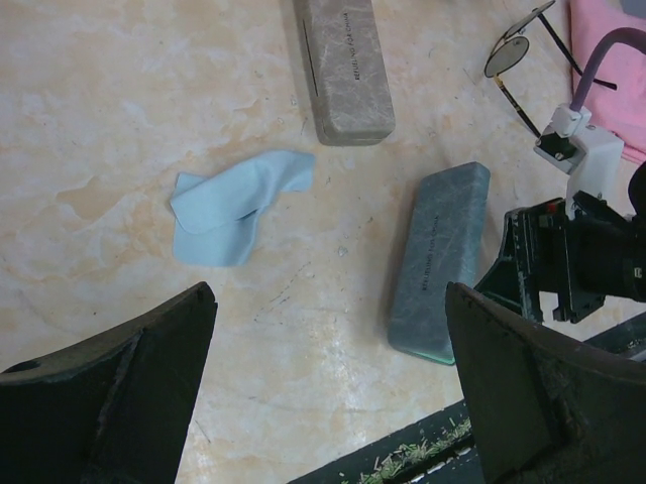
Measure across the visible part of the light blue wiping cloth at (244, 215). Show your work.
Actual size ~ 7.5 cm
Opposite edges: (241, 162), (247, 258)
Size in pixels = sqrt((247 - 241)**2 + (258 - 162)**2) = 96 px
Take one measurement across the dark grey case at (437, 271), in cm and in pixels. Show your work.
Actual size ~ 16.5 cm
Opposite edges: (418, 355), (462, 166)
Size in pixels = sqrt((462 - 418)**2 + (355 - 166)**2) = 194 px
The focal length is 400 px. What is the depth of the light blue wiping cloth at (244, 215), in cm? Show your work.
Depth = focal length * actual size / size in pixels = 400 * 7.5 / 96 = 31.2 cm
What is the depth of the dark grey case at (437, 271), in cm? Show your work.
Depth = focal length * actual size / size in pixels = 400 * 16.5 / 194 = 34.0 cm
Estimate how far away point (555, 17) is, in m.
0.546
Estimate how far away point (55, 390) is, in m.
0.064
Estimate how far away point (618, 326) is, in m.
0.478
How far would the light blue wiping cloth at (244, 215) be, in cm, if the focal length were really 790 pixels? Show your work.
Depth = focal length * actual size / size in pixels = 790 * 7.5 / 96 = 61.7 cm
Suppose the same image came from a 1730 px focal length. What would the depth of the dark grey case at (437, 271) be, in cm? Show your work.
Depth = focal length * actual size / size in pixels = 1730 * 16.5 / 194 = 147.1 cm
